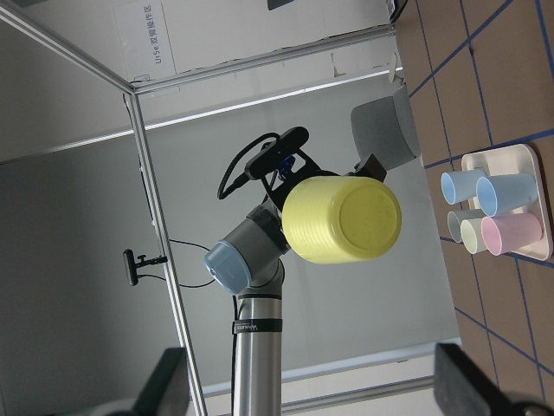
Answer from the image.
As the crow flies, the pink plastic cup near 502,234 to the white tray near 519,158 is 0.153 m.
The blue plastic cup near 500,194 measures 0.064 m across.
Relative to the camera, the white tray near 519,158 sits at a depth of 0.760 m.
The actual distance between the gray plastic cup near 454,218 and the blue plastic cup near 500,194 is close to 0.239 m.
